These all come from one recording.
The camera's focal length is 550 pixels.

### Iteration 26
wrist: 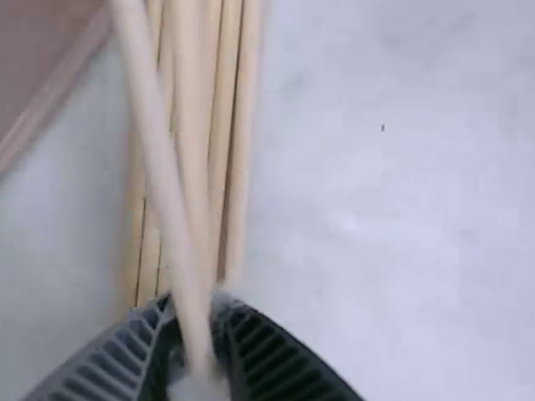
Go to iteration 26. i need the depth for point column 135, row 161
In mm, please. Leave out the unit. 169
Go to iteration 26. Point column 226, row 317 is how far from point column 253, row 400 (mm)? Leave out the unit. 27

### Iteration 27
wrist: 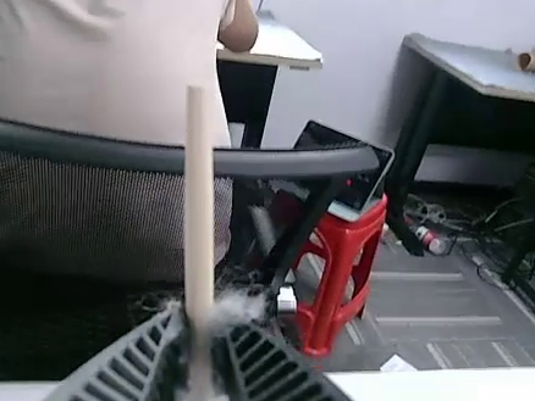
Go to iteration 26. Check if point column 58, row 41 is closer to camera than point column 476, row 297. yes
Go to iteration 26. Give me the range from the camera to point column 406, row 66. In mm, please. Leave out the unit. 160
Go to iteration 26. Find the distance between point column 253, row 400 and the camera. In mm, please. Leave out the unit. 97
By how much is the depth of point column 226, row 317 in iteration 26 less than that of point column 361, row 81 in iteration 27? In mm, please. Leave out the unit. 2150
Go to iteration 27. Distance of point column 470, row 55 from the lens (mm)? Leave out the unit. 2173
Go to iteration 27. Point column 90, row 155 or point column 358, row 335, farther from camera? point column 358, row 335
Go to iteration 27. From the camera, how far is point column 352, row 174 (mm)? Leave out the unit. 525
